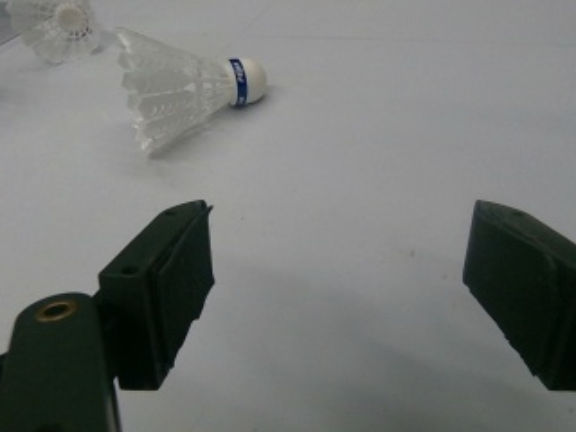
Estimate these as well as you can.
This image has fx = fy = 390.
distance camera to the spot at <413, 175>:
17 cm
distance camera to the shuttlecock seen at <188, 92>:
20 cm
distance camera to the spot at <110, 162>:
22 cm
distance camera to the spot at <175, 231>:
8 cm
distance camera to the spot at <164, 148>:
22 cm
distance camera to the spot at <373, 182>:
17 cm
